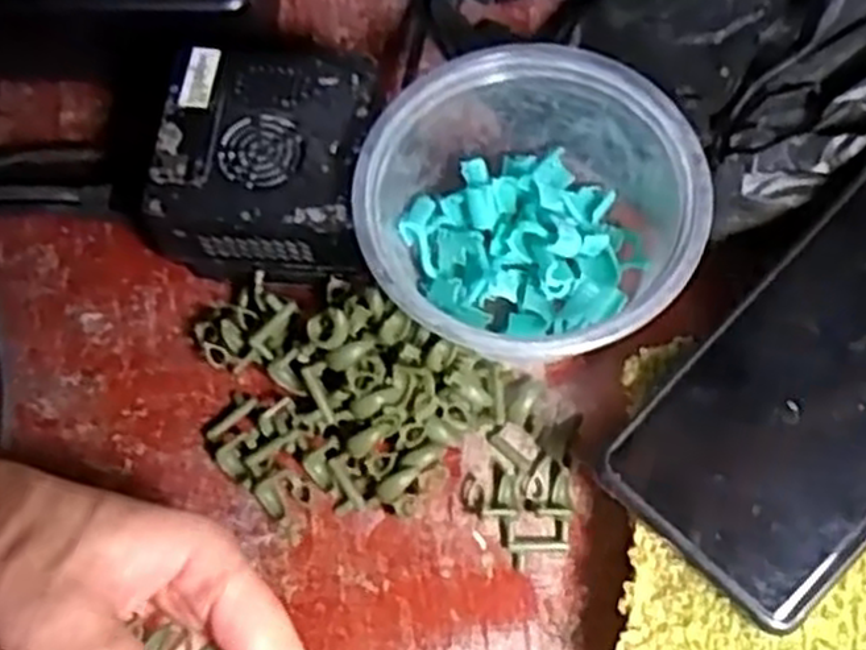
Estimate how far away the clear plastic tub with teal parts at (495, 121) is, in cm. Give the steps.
Edges: (350, 203), (712, 203)
Physical size ≈ 13.1 cm
Size in pixels = 712 − 350 = 362 px
Focal length ≈ 960 px
Distance = focal length × physical size / size in pixels = 960 × 13.1 / 362 = 34.7 cm
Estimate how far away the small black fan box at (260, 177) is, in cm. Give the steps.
Edges: (148, 164), (354, 162)
Physical size ≈ 7.9 cm
Size in pixels = √((354 − 148)² + (164 − 162)²) = 206 px
Distance = focal length × physical size / size in pixels = 960 × 7.9 / 206 = 36.8 cm
